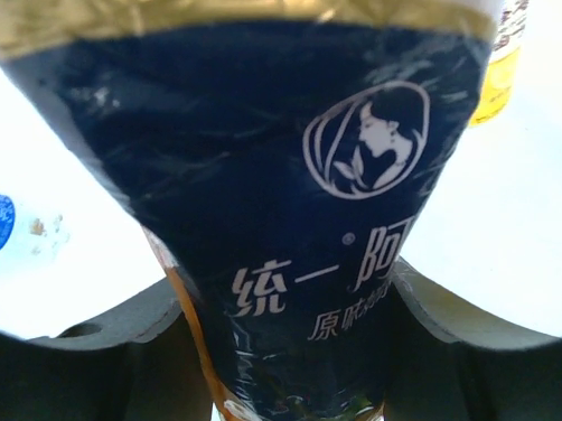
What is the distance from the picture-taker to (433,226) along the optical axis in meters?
0.34

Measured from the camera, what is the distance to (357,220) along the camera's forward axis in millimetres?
69

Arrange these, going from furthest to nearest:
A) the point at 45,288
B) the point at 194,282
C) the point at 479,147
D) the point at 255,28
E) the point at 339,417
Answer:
the point at 45,288
the point at 479,147
the point at 339,417
the point at 194,282
the point at 255,28

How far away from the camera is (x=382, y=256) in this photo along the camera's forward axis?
7.8 centimetres

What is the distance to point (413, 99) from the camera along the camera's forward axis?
5.9 centimetres

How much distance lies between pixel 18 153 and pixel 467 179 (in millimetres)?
495

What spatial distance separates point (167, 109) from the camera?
53 millimetres

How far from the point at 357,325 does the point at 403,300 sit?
0.037 ft

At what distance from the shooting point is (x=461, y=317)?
8.2cm

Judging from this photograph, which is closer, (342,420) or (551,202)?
(342,420)

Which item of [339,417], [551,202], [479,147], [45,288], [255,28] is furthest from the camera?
[45,288]

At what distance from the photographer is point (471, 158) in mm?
341

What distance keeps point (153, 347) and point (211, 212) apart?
0.03 meters

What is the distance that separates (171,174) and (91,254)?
428 mm

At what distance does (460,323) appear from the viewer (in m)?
0.08

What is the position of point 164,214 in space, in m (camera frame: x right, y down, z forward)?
(-0.016, 0.001, 0.063)

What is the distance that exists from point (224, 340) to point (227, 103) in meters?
0.05

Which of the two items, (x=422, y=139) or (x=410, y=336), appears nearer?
(x=422, y=139)

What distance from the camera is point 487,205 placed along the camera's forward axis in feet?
1.08

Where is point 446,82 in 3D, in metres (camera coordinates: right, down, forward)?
(0.023, -0.018, 0.059)

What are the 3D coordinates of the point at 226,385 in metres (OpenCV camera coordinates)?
(-0.012, 0.040, 0.103)

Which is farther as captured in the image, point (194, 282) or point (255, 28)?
point (194, 282)
